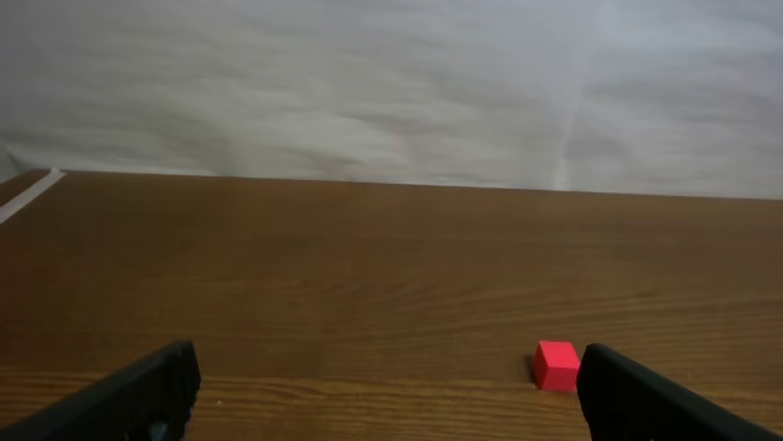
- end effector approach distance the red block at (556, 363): 154 mm
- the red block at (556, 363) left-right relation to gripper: right
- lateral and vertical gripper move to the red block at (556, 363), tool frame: 127 mm right; 156 mm down
